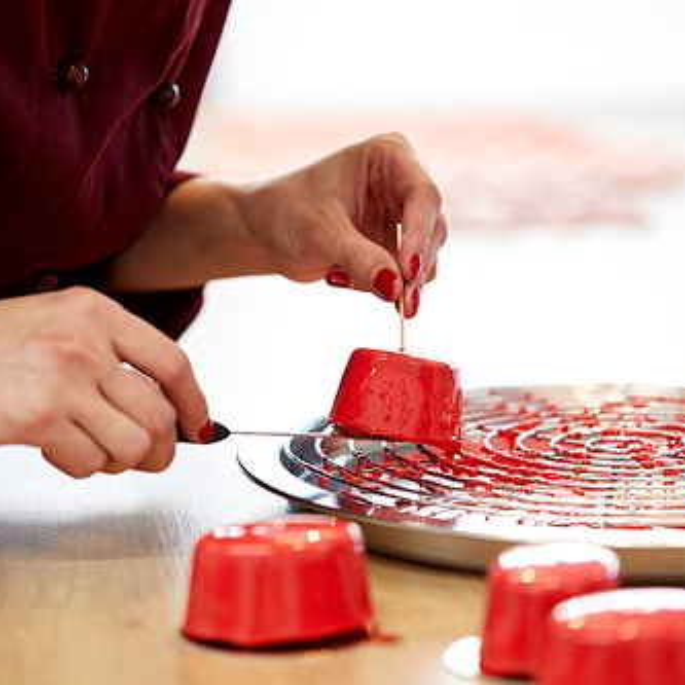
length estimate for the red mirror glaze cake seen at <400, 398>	6.2 centimetres
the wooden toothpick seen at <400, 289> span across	0.2 centimetres
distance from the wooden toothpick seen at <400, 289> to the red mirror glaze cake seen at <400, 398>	10.8 centimetres
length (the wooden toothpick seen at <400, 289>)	6.9 centimetres
